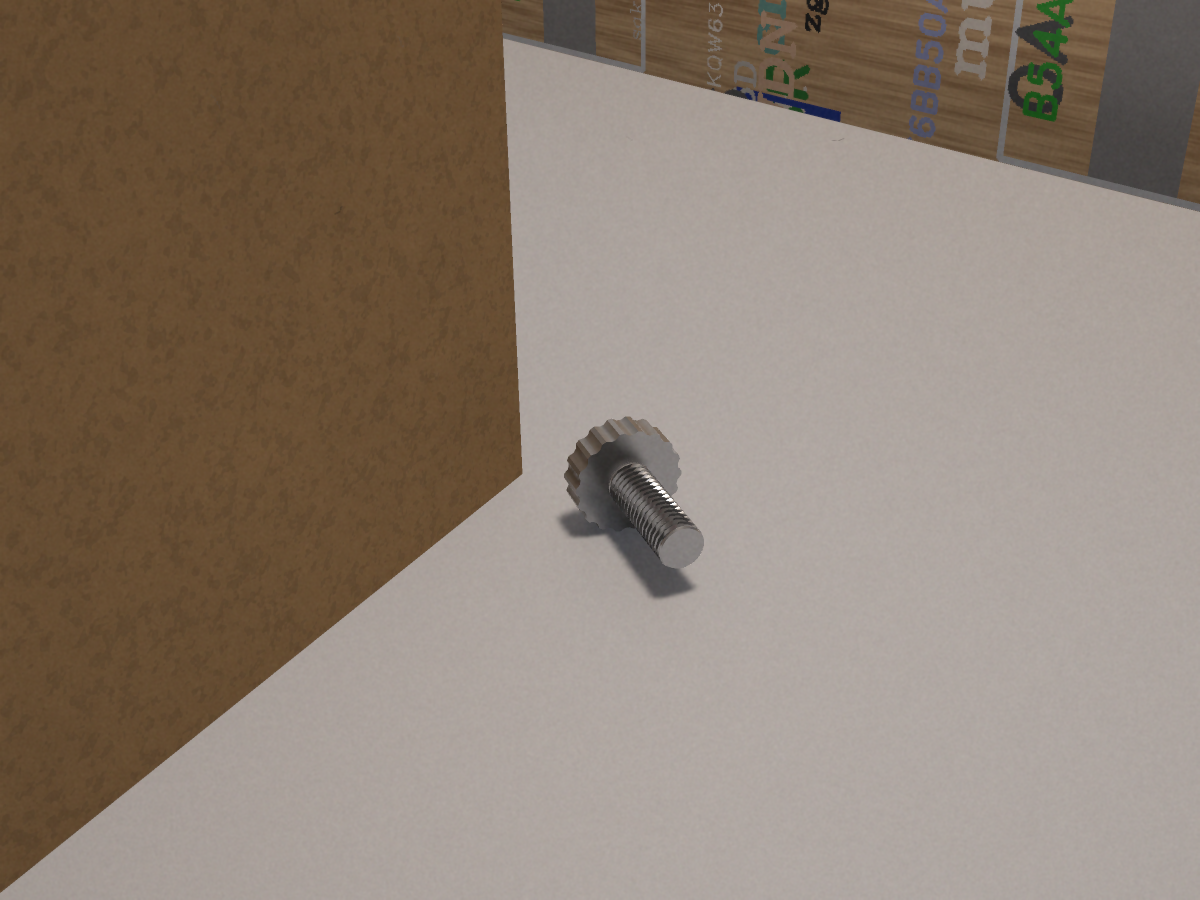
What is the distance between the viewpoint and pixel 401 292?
28.0cm

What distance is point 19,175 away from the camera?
199 millimetres

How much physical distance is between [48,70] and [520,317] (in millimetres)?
217

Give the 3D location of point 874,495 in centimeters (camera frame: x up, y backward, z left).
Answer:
(-1.0, -32.7, -6.1)

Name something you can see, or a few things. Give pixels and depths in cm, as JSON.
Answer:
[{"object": "bolt", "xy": [633, 487], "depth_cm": 30.1}]

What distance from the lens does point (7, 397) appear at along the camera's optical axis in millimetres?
207

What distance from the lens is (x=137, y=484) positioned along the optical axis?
0.23 m

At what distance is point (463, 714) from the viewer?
0.869ft

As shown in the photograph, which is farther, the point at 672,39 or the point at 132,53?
the point at 672,39

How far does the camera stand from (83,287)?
213mm

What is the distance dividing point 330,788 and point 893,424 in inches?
6.64

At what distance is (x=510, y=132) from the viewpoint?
1.797 feet

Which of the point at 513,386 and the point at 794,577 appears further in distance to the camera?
the point at 513,386

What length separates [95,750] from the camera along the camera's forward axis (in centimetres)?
24.0

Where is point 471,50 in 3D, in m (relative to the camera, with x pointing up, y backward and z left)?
(0.075, -0.279, 0.024)

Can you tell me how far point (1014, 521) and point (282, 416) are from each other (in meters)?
0.16

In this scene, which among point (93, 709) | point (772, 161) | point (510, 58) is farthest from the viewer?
point (510, 58)

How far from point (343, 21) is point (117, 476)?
84 millimetres
